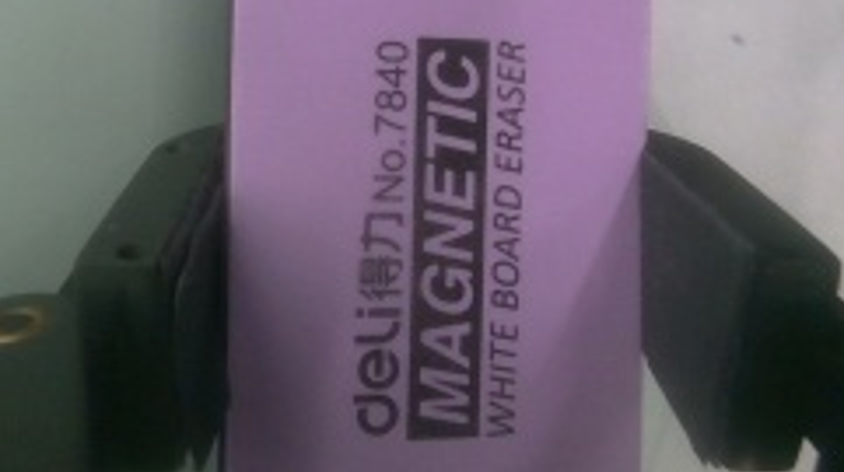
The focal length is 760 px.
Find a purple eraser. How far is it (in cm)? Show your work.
Location: (439, 33)
Edge pixels: (232, 157), (635, 165)
Span in pixels = sqrt((635 - 232)**2 + (165 - 157)**2) = 403 px
True span ~ 4.4 cm
Distance = focal length * true span / span in pixels = 760 * 4.4 / 403 = 8.3 cm
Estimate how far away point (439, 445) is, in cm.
7.8
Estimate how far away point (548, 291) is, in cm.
8.1
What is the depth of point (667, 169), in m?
0.081
